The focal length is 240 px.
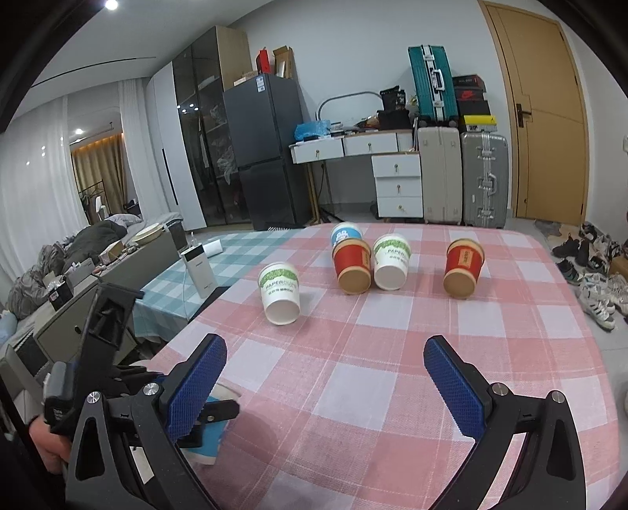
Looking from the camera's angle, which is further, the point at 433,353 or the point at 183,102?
the point at 183,102

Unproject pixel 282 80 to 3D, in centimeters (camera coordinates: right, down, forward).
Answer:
(-37.1, -170.6, 163.1)

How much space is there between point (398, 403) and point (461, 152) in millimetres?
1678

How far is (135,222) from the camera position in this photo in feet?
6.087

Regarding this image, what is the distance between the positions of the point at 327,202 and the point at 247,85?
4.591 feet

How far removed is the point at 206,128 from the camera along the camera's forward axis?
78.88 inches

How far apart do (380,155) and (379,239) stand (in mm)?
1385

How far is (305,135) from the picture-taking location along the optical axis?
5.708 feet

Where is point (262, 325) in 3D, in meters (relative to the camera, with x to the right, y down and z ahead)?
(-0.099, 0.086, 0.371)

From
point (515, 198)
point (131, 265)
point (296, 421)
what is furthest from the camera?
point (515, 198)

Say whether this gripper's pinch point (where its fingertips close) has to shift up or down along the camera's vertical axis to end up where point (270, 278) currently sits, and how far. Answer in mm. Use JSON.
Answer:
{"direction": "up", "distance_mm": 25}

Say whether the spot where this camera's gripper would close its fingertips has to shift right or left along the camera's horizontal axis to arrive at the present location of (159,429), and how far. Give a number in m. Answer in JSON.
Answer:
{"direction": "left", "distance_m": 0.049}

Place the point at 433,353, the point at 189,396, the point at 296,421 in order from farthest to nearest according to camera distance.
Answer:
the point at 296,421
the point at 433,353
the point at 189,396

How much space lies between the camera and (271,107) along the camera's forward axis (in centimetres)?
159.5

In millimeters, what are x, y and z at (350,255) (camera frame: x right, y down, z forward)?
(44, -27, 404)

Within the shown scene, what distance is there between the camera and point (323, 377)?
0.268m

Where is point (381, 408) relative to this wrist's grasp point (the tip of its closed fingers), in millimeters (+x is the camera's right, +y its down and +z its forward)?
(59, 107, 88)

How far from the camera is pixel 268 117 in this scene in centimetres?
164.2

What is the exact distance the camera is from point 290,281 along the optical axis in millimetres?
374

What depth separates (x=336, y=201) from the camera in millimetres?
2361

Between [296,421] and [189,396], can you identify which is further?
[296,421]

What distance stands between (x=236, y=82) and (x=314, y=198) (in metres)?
1.387

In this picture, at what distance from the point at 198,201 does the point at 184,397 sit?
2972 millimetres

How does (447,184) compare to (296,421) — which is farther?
(447,184)

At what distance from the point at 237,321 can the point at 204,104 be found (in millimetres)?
2612

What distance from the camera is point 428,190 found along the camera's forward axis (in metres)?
1.540

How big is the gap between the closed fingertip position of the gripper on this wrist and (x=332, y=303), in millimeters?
264
